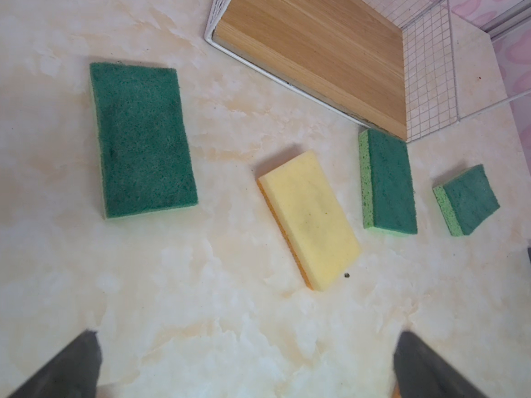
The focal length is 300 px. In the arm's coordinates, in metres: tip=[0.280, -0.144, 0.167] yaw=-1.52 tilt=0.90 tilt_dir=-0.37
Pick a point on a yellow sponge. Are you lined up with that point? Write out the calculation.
Yellow sponge: pixel (299, 196)
Spot straight below the gripper: (141, 314)
Error right in the picture ≈ 0.135 m
Error up in the picture ≈ 0.095 m
Picture right, in the arm's axes = (cos(yaw), sin(yaw)) = (cos(-1.52), sin(-1.52)) = (0.051, -0.999)
Picture up, in the arm's axes = (-sin(yaw), cos(yaw)) = (0.999, 0.051)
Move = error right × picture right + error up × picture up = 0.135 × (0.051, -0.999) + 0.095 × (0.999, 0.051) = (0.102, -0.130) m
Goal = tip + move = (0.280, -0.144) + (0.102, -0.130) = (0.382, -0.274) m
Length of the move = √(0.102² + (-0.130)²) = 0.165 m
Lined up (within 0.02 m)? 0.165 ≥ 0.02, so no
